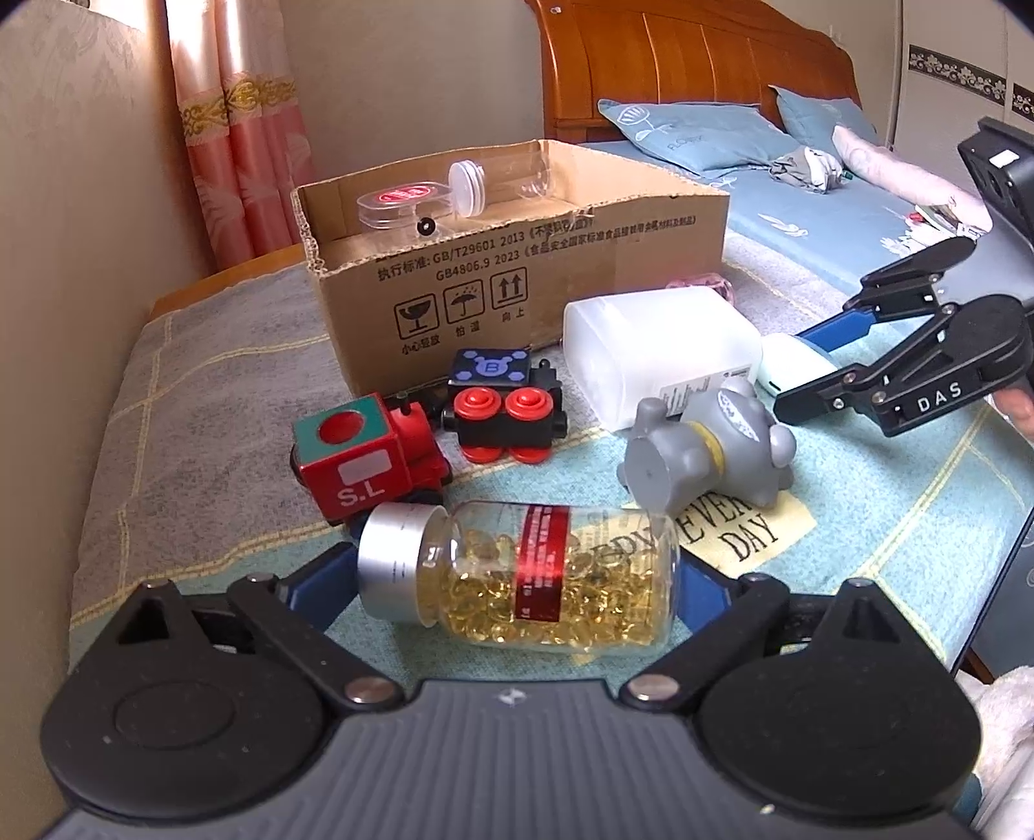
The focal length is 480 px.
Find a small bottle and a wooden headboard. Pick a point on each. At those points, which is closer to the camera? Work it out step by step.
Small bottle: pixel (558, 579), depth ≈ 12.1 cm
Wooden headboard: pixel (626, 50), depth ≈ 108.5 cm
Compare the depths: 12.1 < 108.5
Closer: small bottle
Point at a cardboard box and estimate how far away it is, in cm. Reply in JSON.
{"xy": [615, 225], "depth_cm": 23.3}
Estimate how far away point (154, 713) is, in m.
0.04
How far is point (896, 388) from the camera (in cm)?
14.7
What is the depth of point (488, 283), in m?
0.22
